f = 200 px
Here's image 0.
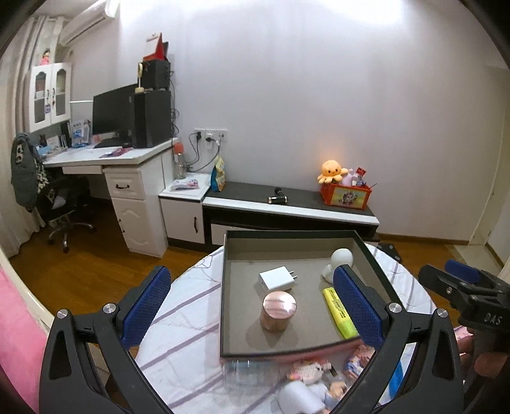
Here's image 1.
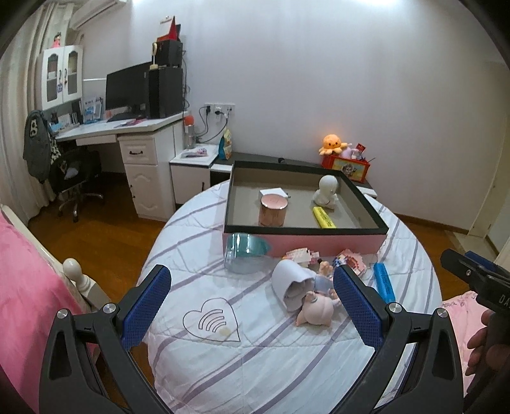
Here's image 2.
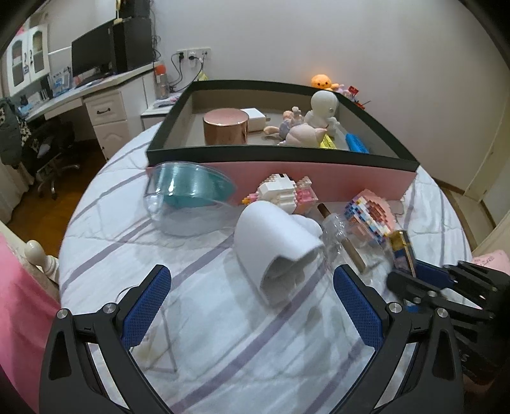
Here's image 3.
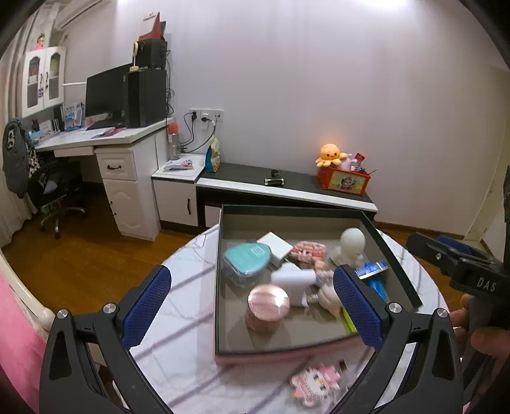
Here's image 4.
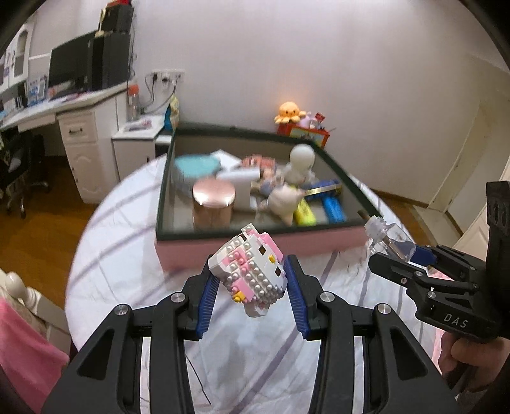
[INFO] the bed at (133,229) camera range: 20 centimeters
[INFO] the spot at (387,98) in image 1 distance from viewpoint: 108 centimeters
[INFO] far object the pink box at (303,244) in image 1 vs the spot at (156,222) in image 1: the spot at (156,222) in image 1
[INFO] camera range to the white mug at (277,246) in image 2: 10 centimeters
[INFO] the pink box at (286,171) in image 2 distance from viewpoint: 15 centimeters
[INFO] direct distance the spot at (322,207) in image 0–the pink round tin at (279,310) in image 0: 109 centimeters
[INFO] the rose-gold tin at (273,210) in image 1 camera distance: 31 centimeters
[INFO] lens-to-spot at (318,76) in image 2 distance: 99 centimeters
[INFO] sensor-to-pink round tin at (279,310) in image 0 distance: 23 centimeters
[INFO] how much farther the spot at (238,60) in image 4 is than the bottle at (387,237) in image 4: 88 centimeters
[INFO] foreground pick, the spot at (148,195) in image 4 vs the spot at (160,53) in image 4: the spot at (148,195) in image 4
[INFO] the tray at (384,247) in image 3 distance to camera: 28 centimeters
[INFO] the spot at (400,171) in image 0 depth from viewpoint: 128 centimeters
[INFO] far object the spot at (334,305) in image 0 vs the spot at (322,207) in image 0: the spot at (322,207) in image 0
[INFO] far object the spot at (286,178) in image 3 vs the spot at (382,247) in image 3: the spot at (286,178) in image 3
